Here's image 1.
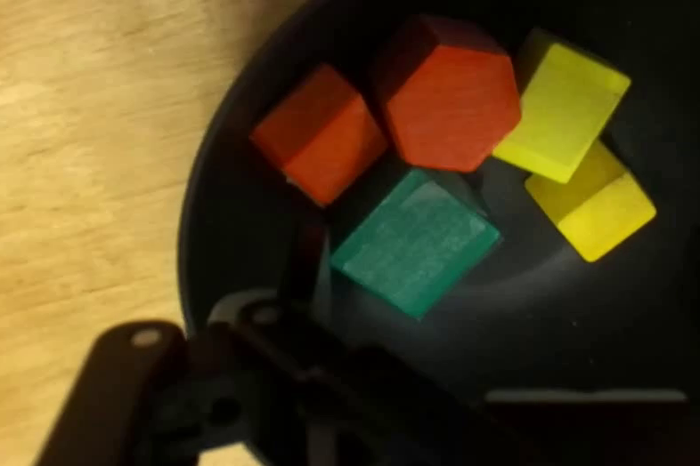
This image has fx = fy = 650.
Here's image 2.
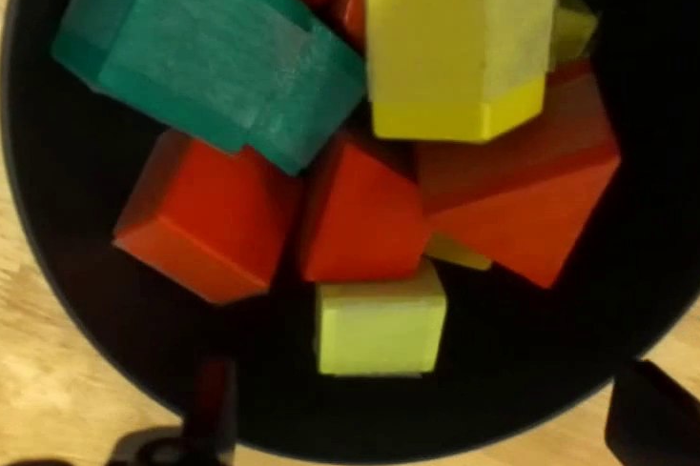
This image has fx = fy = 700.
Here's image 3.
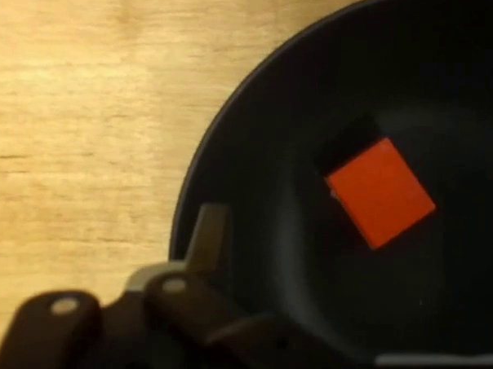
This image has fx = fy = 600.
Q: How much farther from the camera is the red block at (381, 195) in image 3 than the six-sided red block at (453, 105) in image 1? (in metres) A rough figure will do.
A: 0.05 meters
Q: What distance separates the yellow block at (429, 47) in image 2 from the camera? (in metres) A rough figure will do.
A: 0.14 meters
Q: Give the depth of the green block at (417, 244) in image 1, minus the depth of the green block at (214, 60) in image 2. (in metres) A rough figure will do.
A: 0.03 meters
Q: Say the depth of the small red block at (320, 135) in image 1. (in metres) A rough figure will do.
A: 0.17 meters
